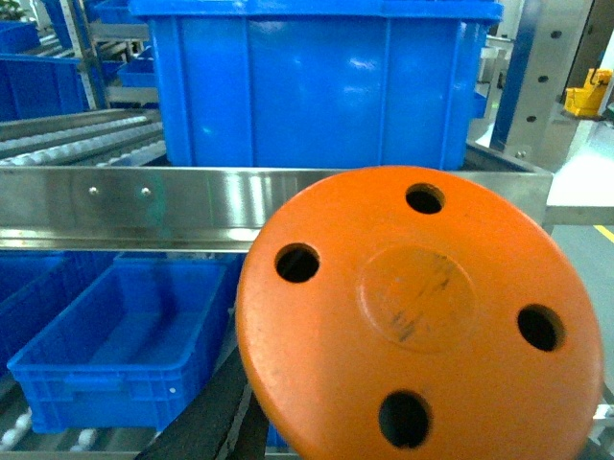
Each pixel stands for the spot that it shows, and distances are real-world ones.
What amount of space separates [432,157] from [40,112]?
109.5 cm

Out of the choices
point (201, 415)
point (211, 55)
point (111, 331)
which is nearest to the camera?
point (201, 415)

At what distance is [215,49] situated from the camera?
1.181 ft

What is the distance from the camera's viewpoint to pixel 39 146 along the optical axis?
2.597ft

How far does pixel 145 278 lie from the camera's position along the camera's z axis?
1.076 meters

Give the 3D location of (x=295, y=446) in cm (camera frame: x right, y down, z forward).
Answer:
(-0.3, 3.6, 6.6)

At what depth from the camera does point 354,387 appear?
0.230ft

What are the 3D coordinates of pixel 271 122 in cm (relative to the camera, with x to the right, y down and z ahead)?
(-4.3, -11.8, 38.9)

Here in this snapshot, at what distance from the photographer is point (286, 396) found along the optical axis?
2.69 inches

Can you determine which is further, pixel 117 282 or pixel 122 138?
pixel 117 282

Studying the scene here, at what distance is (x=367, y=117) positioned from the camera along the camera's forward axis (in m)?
0.387

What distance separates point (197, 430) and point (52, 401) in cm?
85.0

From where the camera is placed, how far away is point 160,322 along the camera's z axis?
3.482 feet

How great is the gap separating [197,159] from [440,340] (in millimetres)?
377

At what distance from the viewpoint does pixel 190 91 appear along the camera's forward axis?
1.236 feet

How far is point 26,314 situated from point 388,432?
1124 mm

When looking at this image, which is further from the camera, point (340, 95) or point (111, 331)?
point (111, 331)
